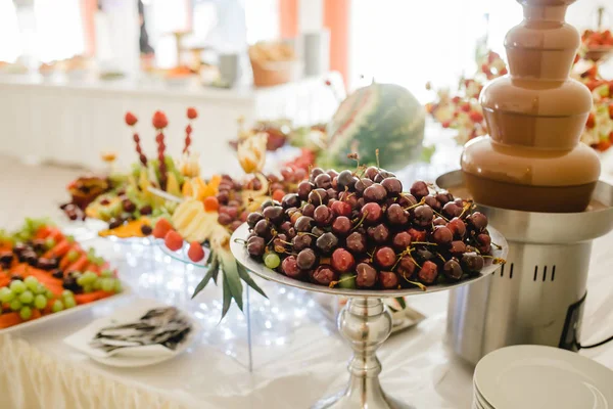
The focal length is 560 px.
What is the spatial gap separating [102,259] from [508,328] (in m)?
0.72

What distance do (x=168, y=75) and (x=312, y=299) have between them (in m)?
2.38

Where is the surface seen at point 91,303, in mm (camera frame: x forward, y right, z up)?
(928, -355, -163)

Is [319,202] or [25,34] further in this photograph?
[25,34]

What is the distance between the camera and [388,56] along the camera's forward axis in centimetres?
474

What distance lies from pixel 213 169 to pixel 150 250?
1.44 metres

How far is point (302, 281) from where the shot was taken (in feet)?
1.75

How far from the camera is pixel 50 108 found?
3363 millimetres

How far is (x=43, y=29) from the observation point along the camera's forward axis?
5.73 meters

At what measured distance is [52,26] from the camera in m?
5.75

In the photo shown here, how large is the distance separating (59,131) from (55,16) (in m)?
2.95

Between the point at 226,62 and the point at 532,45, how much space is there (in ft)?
7.76

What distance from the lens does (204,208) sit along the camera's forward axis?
887mm

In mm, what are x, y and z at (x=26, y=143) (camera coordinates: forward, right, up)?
(3506, -1749, 379)

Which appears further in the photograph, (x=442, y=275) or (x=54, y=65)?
(x=54, y=65)

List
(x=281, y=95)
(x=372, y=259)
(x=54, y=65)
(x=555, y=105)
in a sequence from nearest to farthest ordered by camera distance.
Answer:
(x=372, y=259) < (x=555, y=105) < (x=281, y=95) < (x=54, y=65)

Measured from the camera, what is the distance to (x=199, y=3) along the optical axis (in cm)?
542

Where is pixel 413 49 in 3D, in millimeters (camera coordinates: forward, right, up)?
(4602, 874, 1267)

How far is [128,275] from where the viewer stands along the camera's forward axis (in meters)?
1.11

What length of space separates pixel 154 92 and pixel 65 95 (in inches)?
26.3

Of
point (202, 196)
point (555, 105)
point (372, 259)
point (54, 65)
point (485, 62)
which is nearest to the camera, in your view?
point (372, 259)

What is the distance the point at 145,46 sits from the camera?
523 centimetres

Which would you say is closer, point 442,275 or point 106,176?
point 442,275
